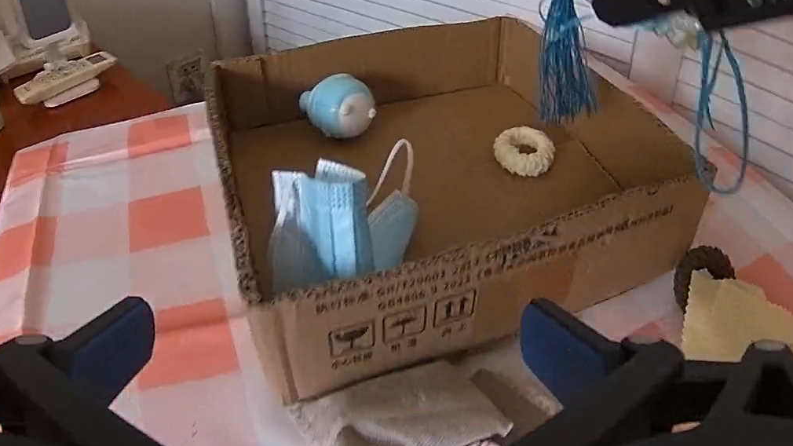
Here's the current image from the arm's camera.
From the camera's view, does putting your hand on the right side of the blue round toy and pushing move the blue round toy toward the cream scrunchie at [524, 151]?
no
In the horizontal range covered by the dark scrunchie at [707, 265] and the blue round toy, is the blue round toy at the right or left end?
left
Rotating the picture 90 degrees counterclockwise, which would sit farther right, the blue round toy or the dark scrunchie at [707, 265]?
the dark scrunchie
